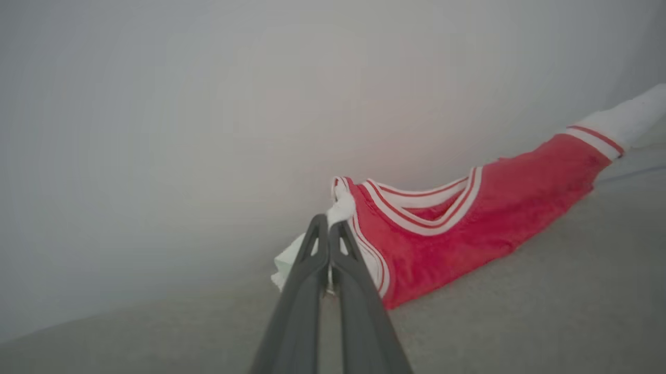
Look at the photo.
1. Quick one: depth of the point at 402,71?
Somewhere near 28.4 cm.
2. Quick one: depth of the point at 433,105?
Somewhere near 29.5 cm.
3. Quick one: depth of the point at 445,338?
Somewhere near 18.1 cm.
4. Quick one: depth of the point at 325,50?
Somewhere near 26.2 cm.
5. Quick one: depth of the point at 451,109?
Somewhere near 30.2 cm.
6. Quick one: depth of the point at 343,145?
Somewhere near 28.6 cm.
